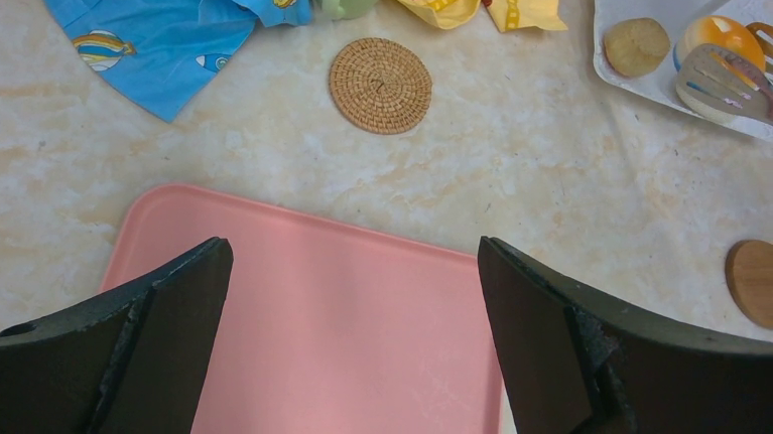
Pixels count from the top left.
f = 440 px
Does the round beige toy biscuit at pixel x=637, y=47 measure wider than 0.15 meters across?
No
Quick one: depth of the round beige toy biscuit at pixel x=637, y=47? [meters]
0.446 meters
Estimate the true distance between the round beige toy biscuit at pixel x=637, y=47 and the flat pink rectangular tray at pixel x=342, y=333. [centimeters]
41.4 centimeters
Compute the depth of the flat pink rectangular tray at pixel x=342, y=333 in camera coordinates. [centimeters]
33.2 centimeters
